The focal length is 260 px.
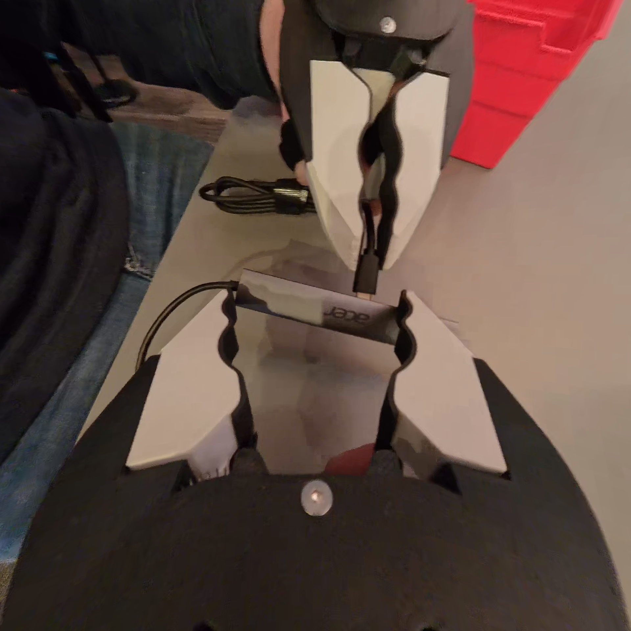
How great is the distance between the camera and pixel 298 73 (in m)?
0.12

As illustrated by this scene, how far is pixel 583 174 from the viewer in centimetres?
26.0

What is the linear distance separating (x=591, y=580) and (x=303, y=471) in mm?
140

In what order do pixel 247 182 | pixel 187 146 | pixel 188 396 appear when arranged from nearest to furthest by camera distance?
pixel 188 396 → pixel 247 182 → pixel 187 146

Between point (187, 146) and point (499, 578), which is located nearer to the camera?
point (499, 578)

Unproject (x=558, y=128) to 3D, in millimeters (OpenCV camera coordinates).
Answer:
(265, -205, 289)

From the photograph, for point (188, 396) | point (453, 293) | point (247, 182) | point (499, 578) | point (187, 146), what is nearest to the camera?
point (499, 578)

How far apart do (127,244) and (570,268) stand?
1.308 ft

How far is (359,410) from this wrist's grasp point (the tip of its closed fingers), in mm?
86

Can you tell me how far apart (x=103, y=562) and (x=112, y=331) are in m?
0.25

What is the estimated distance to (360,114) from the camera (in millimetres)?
121

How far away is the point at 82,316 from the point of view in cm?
22.8

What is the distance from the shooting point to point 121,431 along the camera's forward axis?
0.07 meters

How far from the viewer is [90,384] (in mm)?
224

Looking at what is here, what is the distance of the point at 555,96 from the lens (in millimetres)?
312

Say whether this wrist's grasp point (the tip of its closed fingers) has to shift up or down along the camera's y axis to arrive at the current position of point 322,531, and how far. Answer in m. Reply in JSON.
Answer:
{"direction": "down", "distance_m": 0.052}

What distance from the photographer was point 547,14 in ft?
0.92

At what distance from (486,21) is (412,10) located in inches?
4.61

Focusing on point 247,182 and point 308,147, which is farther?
point 247,182

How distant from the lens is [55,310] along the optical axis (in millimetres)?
216

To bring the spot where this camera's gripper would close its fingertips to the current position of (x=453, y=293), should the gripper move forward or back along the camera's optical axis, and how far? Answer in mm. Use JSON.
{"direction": "forward", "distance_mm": 58}

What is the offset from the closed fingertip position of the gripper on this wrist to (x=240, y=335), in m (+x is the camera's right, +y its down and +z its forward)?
(-0.057, 0.030, 0.047)

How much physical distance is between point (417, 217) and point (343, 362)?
10.5 cm

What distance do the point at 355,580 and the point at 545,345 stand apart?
0.725ft

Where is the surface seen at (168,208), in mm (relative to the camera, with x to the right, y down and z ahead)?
(-163, -119, 293)

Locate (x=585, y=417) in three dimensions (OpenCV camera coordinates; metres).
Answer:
(0.175, 0.066, 0.172)

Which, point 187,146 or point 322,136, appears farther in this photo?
point 187,146
